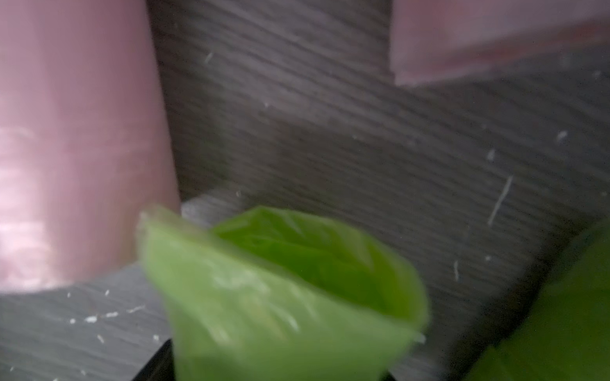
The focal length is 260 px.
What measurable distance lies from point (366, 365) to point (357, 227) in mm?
42

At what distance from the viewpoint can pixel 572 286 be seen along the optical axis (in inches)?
3.83

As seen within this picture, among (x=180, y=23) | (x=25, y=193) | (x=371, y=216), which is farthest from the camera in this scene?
(x=371, y=216)

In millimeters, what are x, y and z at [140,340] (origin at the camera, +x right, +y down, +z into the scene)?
(-66, 57, 95)

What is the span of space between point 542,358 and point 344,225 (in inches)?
2.90

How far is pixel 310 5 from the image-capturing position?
0.07 m

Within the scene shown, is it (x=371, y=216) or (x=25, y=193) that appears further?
(x=371, y=216)

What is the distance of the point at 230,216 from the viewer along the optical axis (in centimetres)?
8.7

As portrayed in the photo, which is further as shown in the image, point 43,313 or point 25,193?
point 43,313

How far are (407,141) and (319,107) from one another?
0.03m

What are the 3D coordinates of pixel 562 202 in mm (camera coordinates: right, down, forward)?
(83, 4, 99)

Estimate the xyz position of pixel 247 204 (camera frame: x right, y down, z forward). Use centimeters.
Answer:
(-2.0, 0.5, 8.7)

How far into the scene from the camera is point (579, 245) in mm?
102

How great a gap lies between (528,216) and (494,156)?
0.080 feet

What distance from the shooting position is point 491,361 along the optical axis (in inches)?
4.20

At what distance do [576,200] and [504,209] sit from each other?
0.89 inches

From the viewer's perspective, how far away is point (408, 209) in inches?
3.69

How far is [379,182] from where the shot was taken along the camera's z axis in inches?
3.56

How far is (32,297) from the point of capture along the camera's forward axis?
8.6 centimetres

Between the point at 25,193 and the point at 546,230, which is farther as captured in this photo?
the point at 546,230

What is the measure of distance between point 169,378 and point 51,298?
0.219 ft

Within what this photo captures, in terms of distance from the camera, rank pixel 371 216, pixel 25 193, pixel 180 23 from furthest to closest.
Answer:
pixel 371 216
pixel 180 23
pixel 25 193

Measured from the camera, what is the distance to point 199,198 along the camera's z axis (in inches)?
3.32
